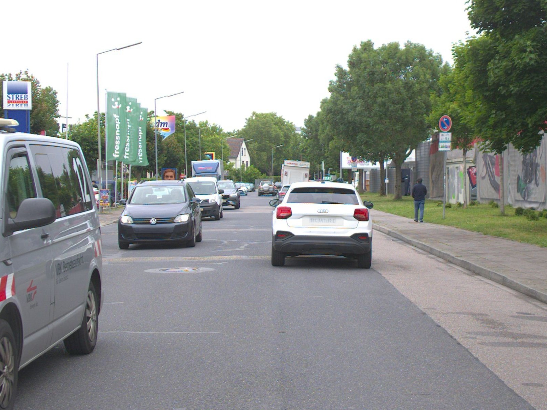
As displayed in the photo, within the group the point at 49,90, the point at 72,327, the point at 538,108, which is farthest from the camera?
the point at 49,90

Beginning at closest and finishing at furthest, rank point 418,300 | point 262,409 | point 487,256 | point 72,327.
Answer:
point 262,409, point 72,327, point 418,300, point 487,256

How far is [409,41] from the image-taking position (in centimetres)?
7536

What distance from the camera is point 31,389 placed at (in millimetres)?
7833

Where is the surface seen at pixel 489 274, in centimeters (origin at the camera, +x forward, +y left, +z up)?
(2074, -383, -122)

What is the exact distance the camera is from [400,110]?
72890mm

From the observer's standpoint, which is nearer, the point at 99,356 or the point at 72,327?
the point at 72,327

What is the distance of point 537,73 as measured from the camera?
98.0 ft

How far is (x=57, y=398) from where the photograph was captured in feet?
27.6

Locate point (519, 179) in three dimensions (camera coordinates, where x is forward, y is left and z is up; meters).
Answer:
(54.61, -11.48, 1.16)

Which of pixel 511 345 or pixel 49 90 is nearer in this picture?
pixel 511 345

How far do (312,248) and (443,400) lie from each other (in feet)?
38.0

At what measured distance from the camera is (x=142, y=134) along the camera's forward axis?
237 ft

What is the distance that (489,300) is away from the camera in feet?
52.3

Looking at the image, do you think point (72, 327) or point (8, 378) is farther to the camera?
point (72, 327)

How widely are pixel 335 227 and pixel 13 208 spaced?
12402mm

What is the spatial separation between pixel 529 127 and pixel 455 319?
1884cm

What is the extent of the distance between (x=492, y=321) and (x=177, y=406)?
21.0 ft

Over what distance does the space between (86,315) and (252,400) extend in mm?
2010

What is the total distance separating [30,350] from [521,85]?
24.1 meters

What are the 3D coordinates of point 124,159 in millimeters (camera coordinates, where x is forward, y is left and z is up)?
(68105, 8654, 2641)

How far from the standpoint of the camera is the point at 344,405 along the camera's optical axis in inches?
319

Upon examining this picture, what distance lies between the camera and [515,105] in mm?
33390
